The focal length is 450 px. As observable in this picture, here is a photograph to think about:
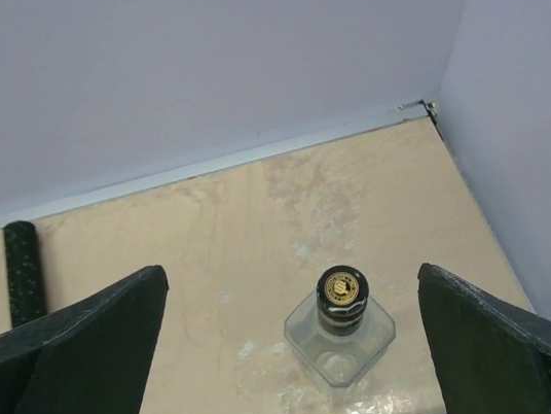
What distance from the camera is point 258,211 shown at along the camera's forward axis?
593 millimetres

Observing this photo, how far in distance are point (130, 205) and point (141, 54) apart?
0.693 feet

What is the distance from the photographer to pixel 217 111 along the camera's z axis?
59.1 cm

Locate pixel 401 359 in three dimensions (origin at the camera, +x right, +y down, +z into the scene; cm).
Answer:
(13.9, 16.8, 48.0)

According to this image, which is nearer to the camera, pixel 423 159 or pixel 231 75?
pixel 231 75

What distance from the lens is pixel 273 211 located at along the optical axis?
1.937 feet

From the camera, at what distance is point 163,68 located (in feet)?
1.710

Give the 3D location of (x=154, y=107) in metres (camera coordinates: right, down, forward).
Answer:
(-0.149, -0.122, 0.562)

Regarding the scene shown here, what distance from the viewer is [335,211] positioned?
0.580m

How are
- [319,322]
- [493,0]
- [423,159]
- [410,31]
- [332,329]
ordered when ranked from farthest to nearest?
[423,159] > [410,31] > [493,0] > [319,322] > [332,329]

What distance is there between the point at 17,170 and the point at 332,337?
1.632 feet

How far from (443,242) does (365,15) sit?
28.6 cm

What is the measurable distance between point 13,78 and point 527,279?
62.2cm

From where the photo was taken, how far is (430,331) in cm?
12.8

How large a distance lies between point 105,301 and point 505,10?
0.507 meters

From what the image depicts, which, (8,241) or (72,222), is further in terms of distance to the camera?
(72,222)

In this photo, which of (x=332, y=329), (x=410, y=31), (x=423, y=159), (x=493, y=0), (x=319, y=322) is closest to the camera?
(x=332, y=329)

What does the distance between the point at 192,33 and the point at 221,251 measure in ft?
0.846

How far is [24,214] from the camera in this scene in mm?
633

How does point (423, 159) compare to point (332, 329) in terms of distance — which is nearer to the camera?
point (332, 329)

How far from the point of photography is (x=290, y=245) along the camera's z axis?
56.4 cm

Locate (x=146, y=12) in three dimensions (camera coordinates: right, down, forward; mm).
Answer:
(-131, -197, 464)

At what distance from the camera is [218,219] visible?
594 mm
